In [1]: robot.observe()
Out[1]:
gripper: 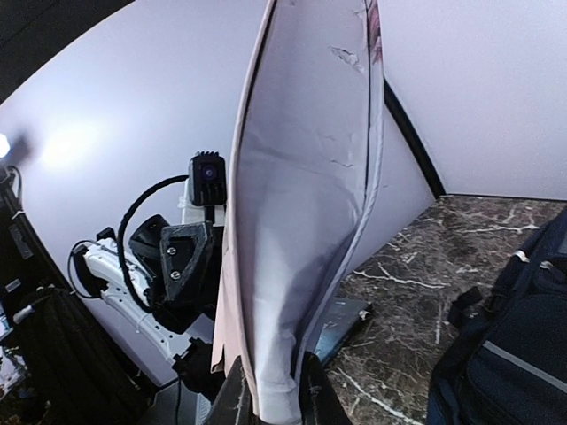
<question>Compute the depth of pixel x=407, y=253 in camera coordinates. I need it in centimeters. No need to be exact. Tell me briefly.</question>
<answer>About 65 centimetres.</answer>
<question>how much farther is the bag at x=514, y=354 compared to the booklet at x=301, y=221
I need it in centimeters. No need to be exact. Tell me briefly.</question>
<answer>Just about 15 centimetres.</answer>
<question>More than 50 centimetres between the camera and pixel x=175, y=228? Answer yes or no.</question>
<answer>No.</answer>
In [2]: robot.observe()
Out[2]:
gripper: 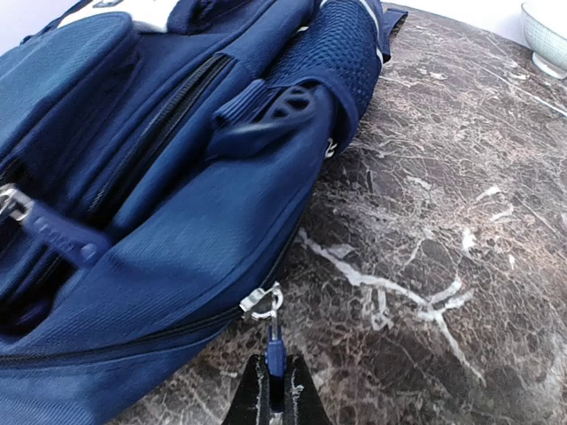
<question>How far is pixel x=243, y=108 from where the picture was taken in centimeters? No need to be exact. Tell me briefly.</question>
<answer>About 9 centimetres from the camera.</answer>
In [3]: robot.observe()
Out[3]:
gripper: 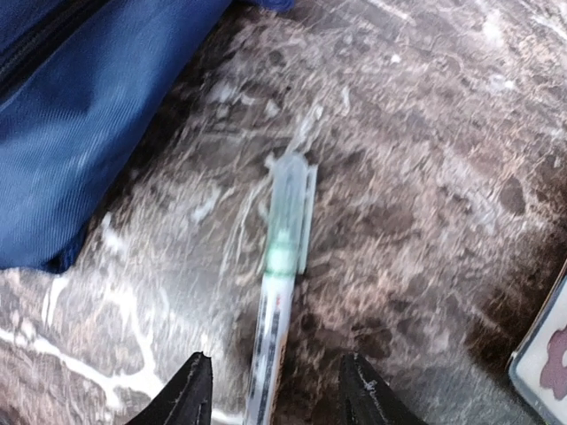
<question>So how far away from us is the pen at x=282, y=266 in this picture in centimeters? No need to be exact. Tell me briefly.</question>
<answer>About 11 centimetres.</answer>
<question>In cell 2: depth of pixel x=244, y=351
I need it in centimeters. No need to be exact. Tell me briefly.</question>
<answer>It's about 14 centimetres away.</answer>
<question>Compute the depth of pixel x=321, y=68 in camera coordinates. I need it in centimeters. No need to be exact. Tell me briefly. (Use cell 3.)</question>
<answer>It's roughly 12 centimetres from the lens.</answer>
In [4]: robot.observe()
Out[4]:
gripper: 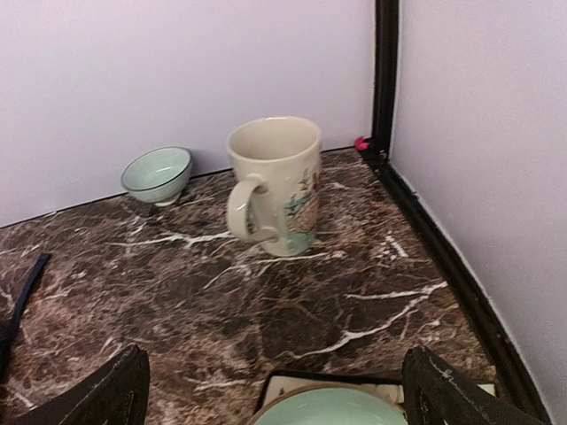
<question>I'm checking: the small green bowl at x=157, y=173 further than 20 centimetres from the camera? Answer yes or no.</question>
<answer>Yes.</answer>
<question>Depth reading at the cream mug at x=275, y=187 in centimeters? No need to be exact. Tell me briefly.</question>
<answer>I'd say 27 centimetres.</answer>
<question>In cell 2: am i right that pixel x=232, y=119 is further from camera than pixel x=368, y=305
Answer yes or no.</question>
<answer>No.</answer>
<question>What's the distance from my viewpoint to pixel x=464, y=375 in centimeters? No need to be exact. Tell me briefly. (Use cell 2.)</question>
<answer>11 centimetres.</answer>
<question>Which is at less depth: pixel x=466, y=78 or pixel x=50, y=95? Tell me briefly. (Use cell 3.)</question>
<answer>It looks like pixel x=50, y=95 is nearer.</answer>
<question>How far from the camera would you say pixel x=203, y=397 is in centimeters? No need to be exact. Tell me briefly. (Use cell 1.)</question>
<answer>About 58 centimetres.</answer>
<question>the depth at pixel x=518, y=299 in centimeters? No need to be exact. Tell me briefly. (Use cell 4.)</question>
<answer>The depth is 26 centimetres.</answer>
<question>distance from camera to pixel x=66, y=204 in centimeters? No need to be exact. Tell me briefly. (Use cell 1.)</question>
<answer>Pixel x=66, y=204 sits about 64 centimetres away.</answer>
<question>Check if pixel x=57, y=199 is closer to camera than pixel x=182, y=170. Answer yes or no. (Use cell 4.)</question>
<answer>No.</answer>
